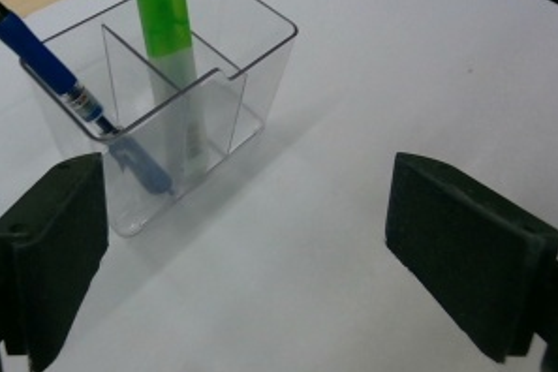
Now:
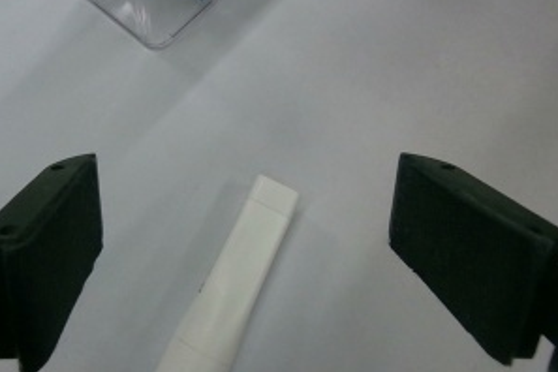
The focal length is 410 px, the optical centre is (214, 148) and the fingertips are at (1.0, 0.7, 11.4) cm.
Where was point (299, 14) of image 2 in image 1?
[255, 213]
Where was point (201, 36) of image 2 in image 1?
[168, 228]
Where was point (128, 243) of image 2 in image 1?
out of view
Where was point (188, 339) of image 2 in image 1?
out of view
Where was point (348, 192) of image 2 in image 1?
out of view
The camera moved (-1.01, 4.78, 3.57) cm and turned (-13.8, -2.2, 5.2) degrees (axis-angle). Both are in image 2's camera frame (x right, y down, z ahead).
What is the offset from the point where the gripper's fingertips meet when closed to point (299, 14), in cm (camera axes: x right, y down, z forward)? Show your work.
In image 1: (255, 213)
Lens distortion: small
Without the rotation = (255, 213) rotated by (13.8, 2.2, -5.2) degrees = (272, 109)
Disparity in y = 109 - 14 = 95 px
Pixels from centre = 109 - 148 = -39 px
Depth = (focal length · move down - pixels from centre · move ahead) / disparity = (410 · 4.78 - (-39) · 3.57) / 95 = (1959.8 - (-139.23)) / 95 = 2099.03 / 95 = 22.1 cm
Right of the camera = (x - centre x) · depth / focal length = (299 - 214) · 22.1 / 410 = 4.6 cm
Down from the camera = (y - centre y) · depth / focal length = (14 - 148) · 22.1 / 410 = -7.2 cm
From the fingertips = (right, down, depth) - fingertips = (4.6, -7.2, 22.1) - (1.0, 0.7, 11.4) = (3.6, -7.9, 10.7) cm
Would the fingertips close on that exact spot? no
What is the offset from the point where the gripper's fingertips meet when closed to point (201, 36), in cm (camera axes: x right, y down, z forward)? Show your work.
In image 1: (168, 228)
Lens distortion: small
Without the rotation = (168, 228) rotated by (13.8, 2.2, -5.2) degrees = (187, 131)
Disparity in y = 131 - 36 = 95 px
Pixels from centre = 131 - 148 = -17 px
Depth = (focal length · move down - pixels from centre · move ahead) / disparity = (410 · 4.78 - (-17) · 3.57) / 95 = (1959.8 - (-60.69)) / 95 = 2020.49 / 95 = 21.3 cm
Right of the camera = (x - centre x) · depth / focal length = (201 - 214) · 21.3 / 410 = -0.7 cm
Down from the camera = (y - centre y) · depth / focal length = (36 - 148) · 21.3 / 410 = -5.8 cm
From the fingertips = (right, down, depth) - fingertips = (-0.7, -5.8, 21.3) - (1.0, 0.7, 11.4) = (-1.7, -6.5, 9.9) cm
Would the fingertips close on that exact spot? no
